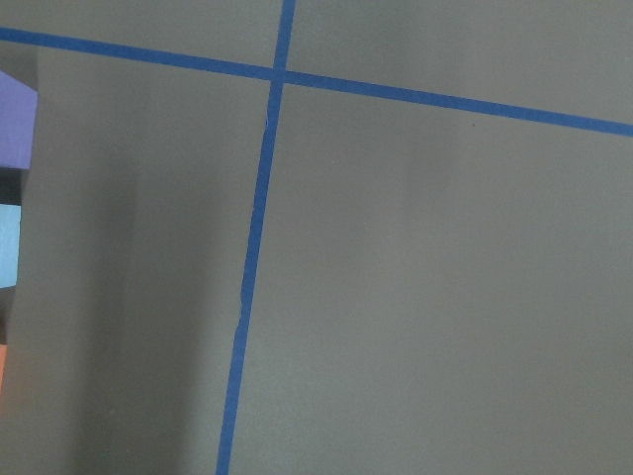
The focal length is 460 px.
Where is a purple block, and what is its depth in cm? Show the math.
Position in the image: (18, 99)
Opposite edges: (18, 82), (18, 167)
Apparent size = 167 − 82 = 85 px
Physical size ≈ 6.2 cm
Depth = focal length × physical size ÷ apparent size = 460 × 6.2 ÷ 85 = 33.6 cm
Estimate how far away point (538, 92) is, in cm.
38.1
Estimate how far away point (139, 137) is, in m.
0.361
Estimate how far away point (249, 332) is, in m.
0.368
